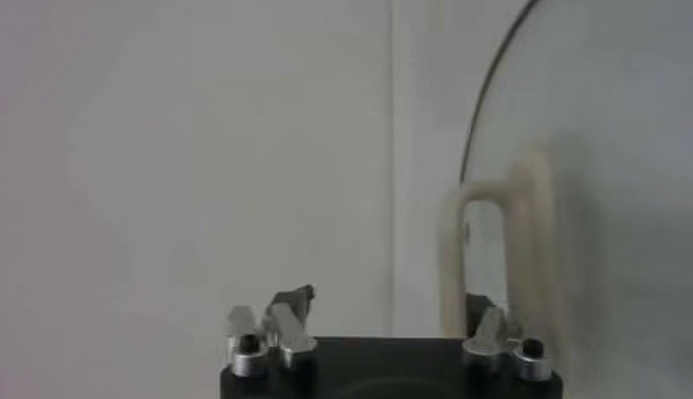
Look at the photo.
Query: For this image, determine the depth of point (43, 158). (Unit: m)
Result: 0.533 m.
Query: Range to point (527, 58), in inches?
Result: 9.4 in.
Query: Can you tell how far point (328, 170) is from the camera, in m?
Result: 0.557 m.
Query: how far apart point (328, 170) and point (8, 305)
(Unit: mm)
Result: 426 mm.
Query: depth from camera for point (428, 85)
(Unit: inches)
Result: 15.9 in.
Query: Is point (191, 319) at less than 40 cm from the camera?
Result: No.
